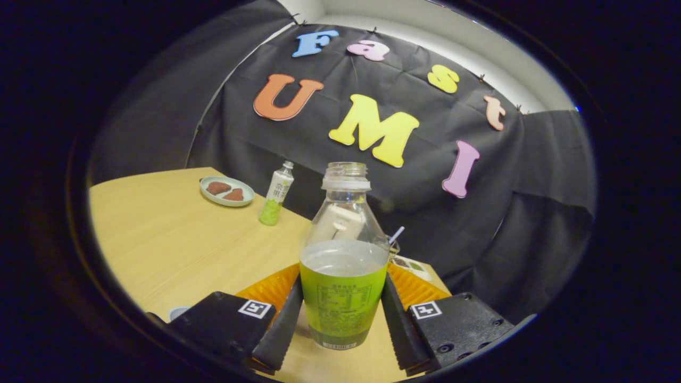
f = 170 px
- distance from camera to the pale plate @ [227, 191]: 20.1in
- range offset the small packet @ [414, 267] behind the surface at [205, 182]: 3.8in
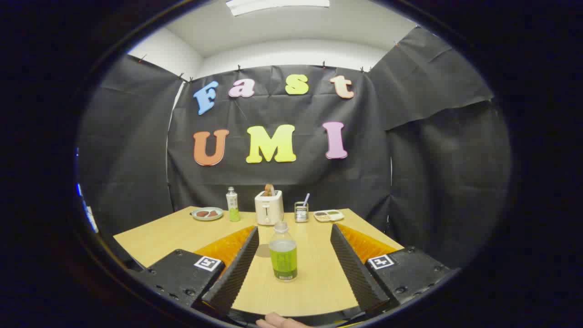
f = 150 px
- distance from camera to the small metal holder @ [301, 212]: 29.0in
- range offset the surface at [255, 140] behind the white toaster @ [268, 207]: 13.1in
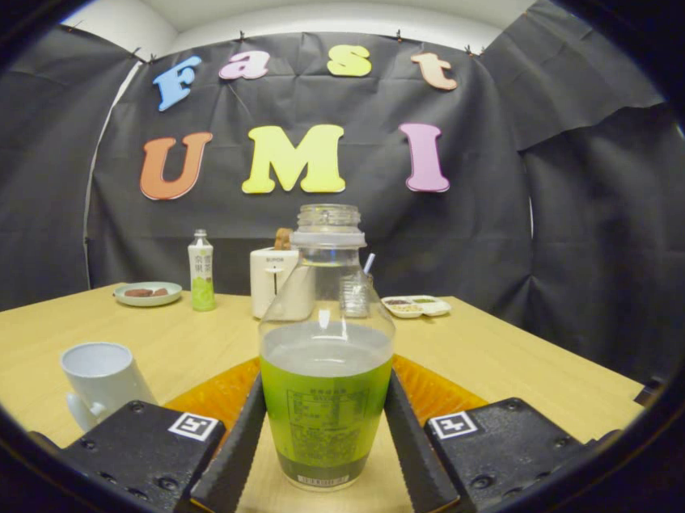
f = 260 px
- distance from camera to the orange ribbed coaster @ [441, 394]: 3.8in
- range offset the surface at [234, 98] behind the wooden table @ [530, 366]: 20.4in
